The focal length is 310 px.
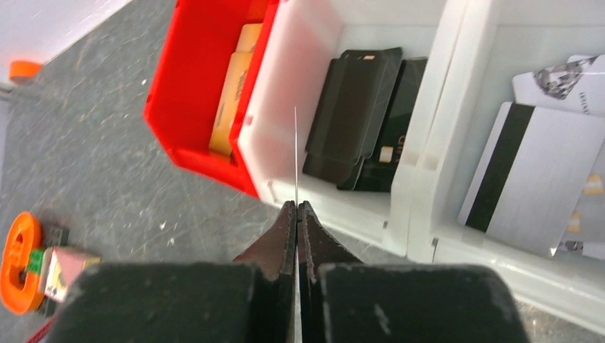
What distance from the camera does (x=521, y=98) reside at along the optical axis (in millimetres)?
197

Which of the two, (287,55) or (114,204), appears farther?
(114,204)

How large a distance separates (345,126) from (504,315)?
0.736 ft

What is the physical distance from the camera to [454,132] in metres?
0.152

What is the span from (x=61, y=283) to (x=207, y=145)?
296mm

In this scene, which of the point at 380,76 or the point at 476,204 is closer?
the point at 476,204

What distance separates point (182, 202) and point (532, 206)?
0.319 meters

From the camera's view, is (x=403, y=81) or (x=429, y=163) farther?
(x=403, y=81)

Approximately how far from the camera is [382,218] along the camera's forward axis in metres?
0.194

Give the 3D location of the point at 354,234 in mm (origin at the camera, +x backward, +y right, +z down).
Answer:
(-212, 37, 43)

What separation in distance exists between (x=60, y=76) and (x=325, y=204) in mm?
603

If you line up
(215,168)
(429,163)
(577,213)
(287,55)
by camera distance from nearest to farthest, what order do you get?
(429,163), (577,213), (287,55), (215,168)

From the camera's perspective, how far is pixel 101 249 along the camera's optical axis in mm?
415

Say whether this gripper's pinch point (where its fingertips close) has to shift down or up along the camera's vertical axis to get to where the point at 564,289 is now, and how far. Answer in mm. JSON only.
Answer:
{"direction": "down", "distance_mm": 39}

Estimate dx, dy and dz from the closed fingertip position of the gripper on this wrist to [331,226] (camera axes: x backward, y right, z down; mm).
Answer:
(-72, 23, 22)

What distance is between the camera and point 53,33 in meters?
0.561

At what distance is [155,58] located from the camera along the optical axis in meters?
0.415

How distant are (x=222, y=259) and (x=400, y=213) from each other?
203mm

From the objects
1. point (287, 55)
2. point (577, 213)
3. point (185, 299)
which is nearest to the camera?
point (185, 299)

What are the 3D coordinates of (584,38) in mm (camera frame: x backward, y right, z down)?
(-190, 175, -83)

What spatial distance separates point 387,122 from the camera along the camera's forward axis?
236 mm

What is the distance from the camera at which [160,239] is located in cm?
35.9

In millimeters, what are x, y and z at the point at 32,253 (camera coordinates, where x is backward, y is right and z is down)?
(-444, -390, 117)

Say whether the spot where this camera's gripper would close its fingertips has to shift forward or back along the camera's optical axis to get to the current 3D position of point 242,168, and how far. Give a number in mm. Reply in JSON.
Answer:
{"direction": "forward", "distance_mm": 88}

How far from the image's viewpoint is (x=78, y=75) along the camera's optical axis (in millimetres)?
521

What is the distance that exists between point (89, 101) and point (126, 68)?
0.101m

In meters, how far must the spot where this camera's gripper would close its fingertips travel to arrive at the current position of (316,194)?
0.070
